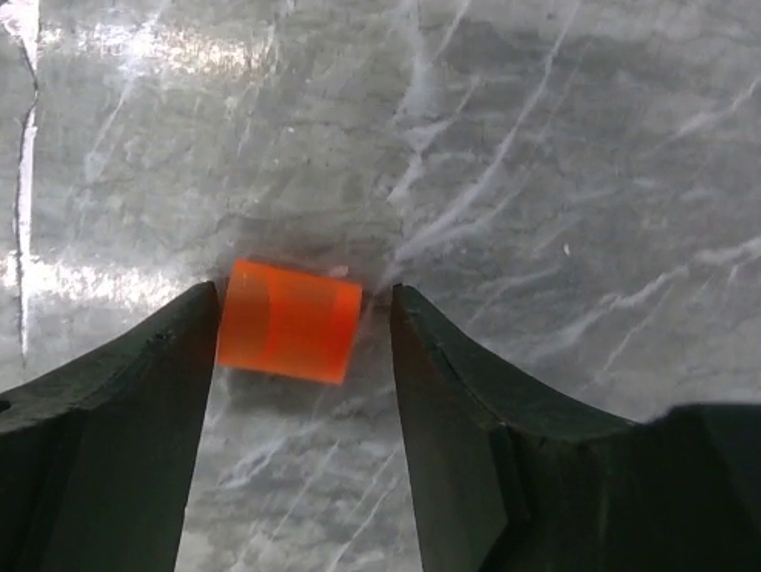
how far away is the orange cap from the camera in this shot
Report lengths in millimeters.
138mm
